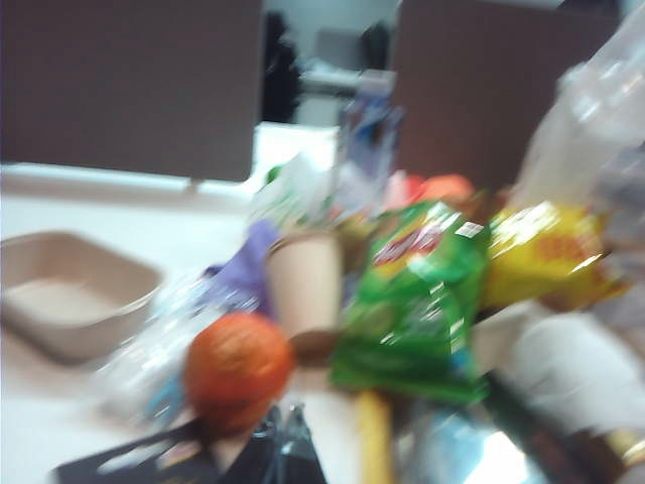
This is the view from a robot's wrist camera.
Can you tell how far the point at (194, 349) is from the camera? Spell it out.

thirty-one centimetres

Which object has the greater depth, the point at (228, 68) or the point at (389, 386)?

the point at (228, 68)

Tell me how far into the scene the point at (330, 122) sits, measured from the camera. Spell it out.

three hundred nineteen centimetres

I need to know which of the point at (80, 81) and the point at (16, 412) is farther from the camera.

the point at (80, 81)

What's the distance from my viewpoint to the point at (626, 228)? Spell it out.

fifty-three centimetres

